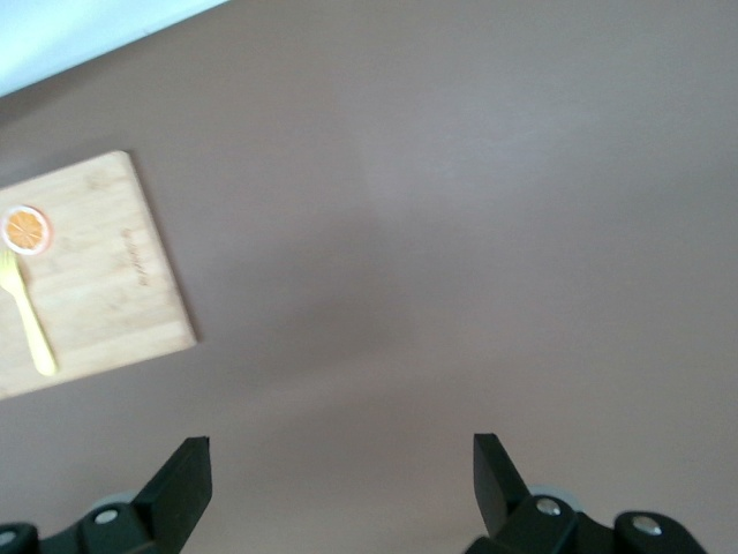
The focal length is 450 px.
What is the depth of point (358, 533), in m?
0.586
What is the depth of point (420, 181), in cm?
49.2
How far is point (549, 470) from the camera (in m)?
0.544
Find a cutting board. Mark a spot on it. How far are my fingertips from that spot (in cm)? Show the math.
Where the fingertips would meet: at (342, 441), depth ≈ 16.4 cm
Cutting board: at (104, 293), depth ≈ 53.5 cm
Forward = object depth - fingertip depth = 53.5 - 16.4 = 37.1 cm
Right of the fingertips ≈ -31.3 cm
Down from the fingertips ≈ -4.2 cm
Distance = √(forward² + right² + down²) = √(37.1² + (-31.3)² + (-4.2)²) = 48.7 cm
